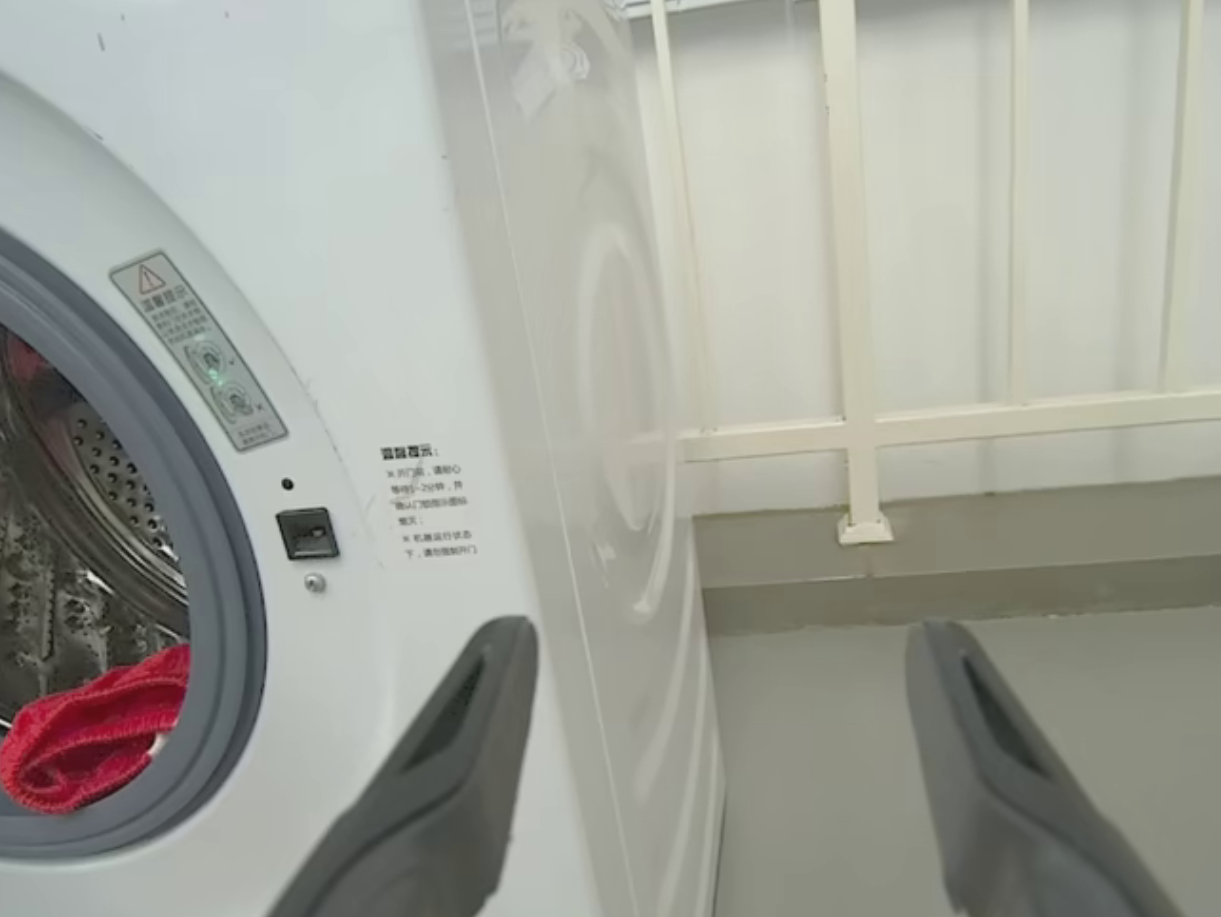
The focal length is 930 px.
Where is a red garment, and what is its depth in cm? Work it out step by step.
Pixel: (92, 733)
Endpoints: (83, 686), (124, 787)
Apparent size = √((124 − 83)² + (787 − 686)²) = 109 px
Physical size ≈ 5.4 cm
Distance = focal length × physical size ÷ apparent size = 930 × 5.4 ÷ 109 = 46.1 cm
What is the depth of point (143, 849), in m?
0.454
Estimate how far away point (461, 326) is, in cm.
32.6
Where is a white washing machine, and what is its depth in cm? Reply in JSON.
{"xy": [390, 97], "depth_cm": 30.0}
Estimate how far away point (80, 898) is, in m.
0.467
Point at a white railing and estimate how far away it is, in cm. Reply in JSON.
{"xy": [1185, 383], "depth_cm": 114.1}
